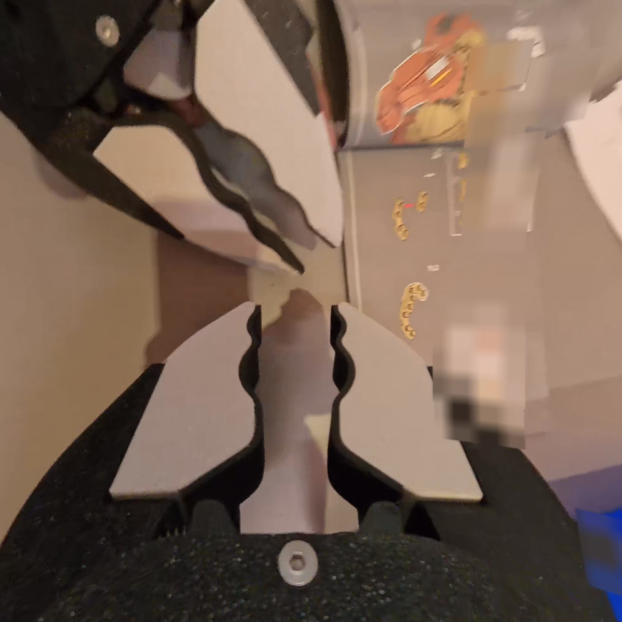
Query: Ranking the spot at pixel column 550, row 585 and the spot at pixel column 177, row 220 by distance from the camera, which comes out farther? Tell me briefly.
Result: Farther: the spot at pixel column 177, row 220
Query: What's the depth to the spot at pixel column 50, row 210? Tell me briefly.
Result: Roughly 6.8 inches from the viewpoint.
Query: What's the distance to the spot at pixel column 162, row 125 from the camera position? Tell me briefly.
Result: Looks like 4.5 inches.
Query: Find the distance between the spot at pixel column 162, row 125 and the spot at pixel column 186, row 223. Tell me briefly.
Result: About 1.3 inches apart.
